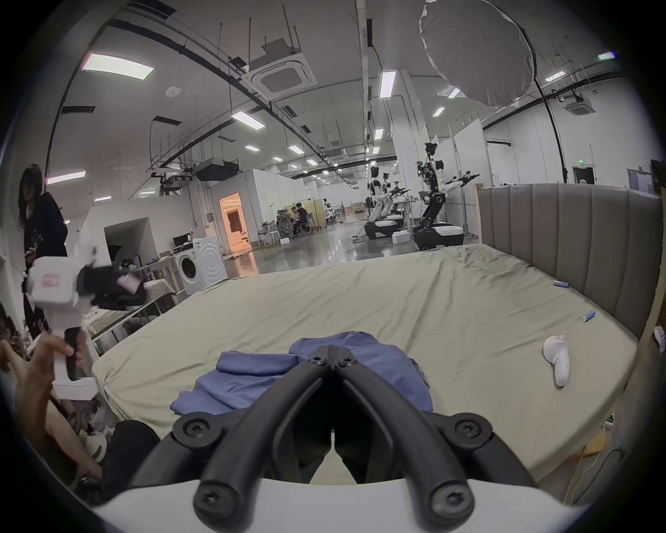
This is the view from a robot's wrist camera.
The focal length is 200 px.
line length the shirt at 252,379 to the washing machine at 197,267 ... 2.9 m
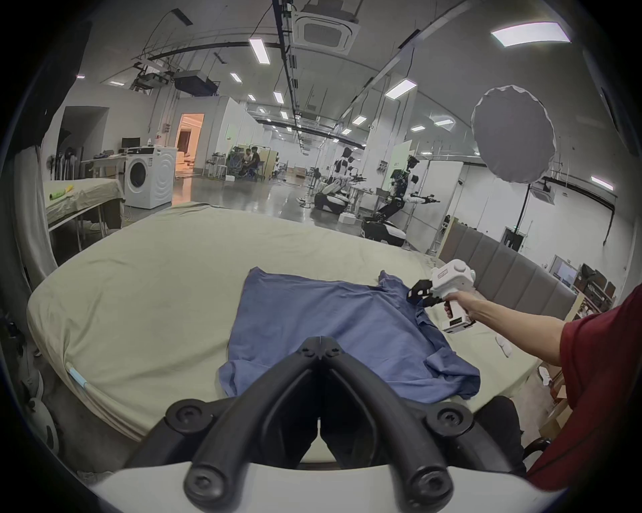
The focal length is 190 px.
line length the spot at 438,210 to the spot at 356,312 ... 3.1 m
